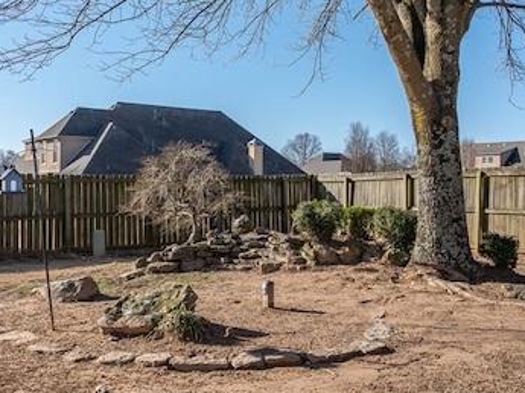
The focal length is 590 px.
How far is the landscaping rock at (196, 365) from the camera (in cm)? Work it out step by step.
Endpoints: (168, 364), (230, 364)
Actual span ~ 40.2 cm
Apparent span = 230 - 168 = 62 px
Depth = focal length * actual span / apparent span = 590 * 40.2 / 62 = 382.5 cm
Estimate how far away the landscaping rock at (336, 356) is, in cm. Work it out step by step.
Endpoints: (303, 359), (362, 354)
Actual span ~ 40.4 cm
Apparent span = sqrt((362 - 303)**2 + (359 - 354)**2) = 59 px
Depth = focal length * actual span / apparent span = 590 * 40.4 / 59 = 404.0 cm
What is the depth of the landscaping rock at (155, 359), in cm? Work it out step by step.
Endpoints: (134, 360), (171, 359)
Actual span ~ 24.1 cm
Apparent span = sqrt((171 - 134)**2 + (360 - 359)**2) = 37 px
Depth = focal length * actual span / apparent span = 590 * 24.1 / 37 = 384.3 cm
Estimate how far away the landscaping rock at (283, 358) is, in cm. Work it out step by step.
Endpoints: (263, 360), (303, 357)
Actual span ~ 27.1 cm
Apparent span = sqrt((303 - 263)**2 + (360 - 357)**2) = 40 px
Depth = focal length * actual span / apparent span = 590 * 27.1 / 40 = 399.7 cm
